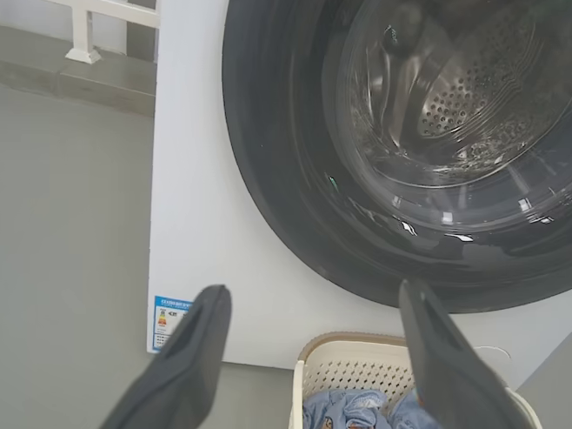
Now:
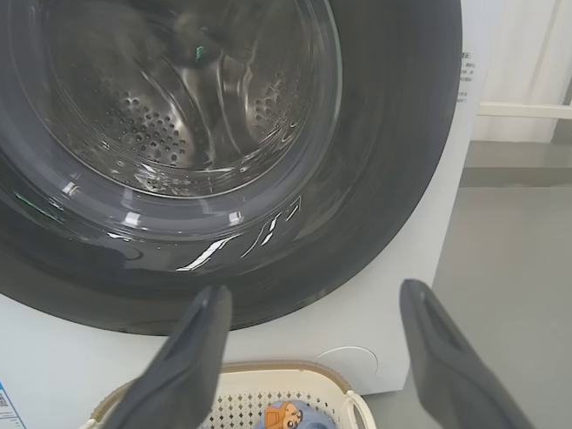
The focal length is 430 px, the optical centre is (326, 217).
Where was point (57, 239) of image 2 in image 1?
[340, 203]
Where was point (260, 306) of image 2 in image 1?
[471, 299]
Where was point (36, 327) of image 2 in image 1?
[266, 269]
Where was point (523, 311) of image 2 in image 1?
out of view
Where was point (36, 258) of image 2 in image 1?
[320, 215]
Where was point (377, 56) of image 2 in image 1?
out of view
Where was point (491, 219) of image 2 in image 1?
hidden
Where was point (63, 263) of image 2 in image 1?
[338, 224]
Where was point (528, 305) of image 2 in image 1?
out of view
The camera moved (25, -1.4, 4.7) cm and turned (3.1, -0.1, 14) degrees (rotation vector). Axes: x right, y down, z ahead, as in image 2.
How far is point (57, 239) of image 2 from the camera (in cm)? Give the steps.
Match in image 1: (340, 203)
Lens distortion: small
Corrected for the turn = (340, 203) rotated by (-3.1, 0.1, -14) degrees = (340, 223)
Shift in x = 340 - 57 = 283 px
Pixels from centre = 340 - 326 = 14 px
Depth = (focal length × move right - pixels from centre × move ahead) / shift = (430 × 25 - 14 × 4.7) / 283 = (10750 - 65.8) / 283 = 10684.2 / 283 = 37.8 cm
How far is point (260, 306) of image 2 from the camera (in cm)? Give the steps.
Match in image 1: (471, 299)
Lens distortion: small
Corrected for the turn = (471, 299) rotated by (-3.1, 0.1, -14) degrees = (492, 285)
Shift in x = 492 - 260 = 232 px
Pixels from centre = 492 - 326 = 166 px
Depth = (focal length × move right - pixels from centre × move ahead) / shift = (430 × 25 - 166 × 4.7) / 232 = (10750 - 780.2) / 232 = 9969.8 / 232 = 43.0 cm
